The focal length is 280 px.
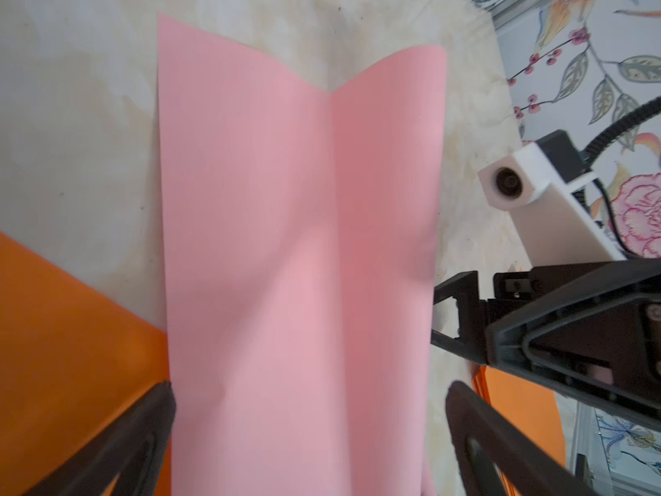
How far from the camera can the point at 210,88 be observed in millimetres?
127

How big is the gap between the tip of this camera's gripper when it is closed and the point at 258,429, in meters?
0.043

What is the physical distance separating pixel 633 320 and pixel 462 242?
0.187 meters

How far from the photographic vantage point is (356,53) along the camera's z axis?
0.214 metres

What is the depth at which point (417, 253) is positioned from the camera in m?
0.157

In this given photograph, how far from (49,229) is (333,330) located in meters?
0.127

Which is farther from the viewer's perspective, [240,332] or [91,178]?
[240,332]

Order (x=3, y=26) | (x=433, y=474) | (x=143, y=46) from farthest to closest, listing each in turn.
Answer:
(x=433, y=474) > (x=143, y=46) > (x=3, y=26)

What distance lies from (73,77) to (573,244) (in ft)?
0.836

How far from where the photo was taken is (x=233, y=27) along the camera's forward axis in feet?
0.460

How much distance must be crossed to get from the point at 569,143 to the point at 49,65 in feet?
0.833

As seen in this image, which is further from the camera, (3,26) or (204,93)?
(204,93)

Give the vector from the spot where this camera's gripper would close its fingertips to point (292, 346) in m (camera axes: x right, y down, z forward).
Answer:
(-0.012, -0.003, 0.041)

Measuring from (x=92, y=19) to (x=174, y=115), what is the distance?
0.041m

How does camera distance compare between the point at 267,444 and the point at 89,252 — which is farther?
the point at 267,444

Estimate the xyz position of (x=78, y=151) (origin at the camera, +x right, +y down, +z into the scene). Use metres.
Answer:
(-0.090, -0.032, 0.092)

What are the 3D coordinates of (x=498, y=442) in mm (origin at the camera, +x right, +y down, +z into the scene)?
(42, 46, 75)

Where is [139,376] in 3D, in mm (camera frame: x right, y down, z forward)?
(-71, 44, 98)

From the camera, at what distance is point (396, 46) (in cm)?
26.1

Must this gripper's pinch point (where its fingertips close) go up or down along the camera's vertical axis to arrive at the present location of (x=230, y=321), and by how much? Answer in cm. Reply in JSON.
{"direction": "up", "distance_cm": 1.9}

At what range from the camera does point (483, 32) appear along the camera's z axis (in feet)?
1.512

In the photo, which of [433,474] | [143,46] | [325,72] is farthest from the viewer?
[433,474]

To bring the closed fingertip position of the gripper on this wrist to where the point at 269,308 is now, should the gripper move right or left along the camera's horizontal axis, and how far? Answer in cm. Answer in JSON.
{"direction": "left", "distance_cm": 2.2}

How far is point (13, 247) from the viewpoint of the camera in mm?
79

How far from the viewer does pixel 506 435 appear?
0.243 feet

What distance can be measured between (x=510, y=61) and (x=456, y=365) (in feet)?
1.965

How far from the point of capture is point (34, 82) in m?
0.086
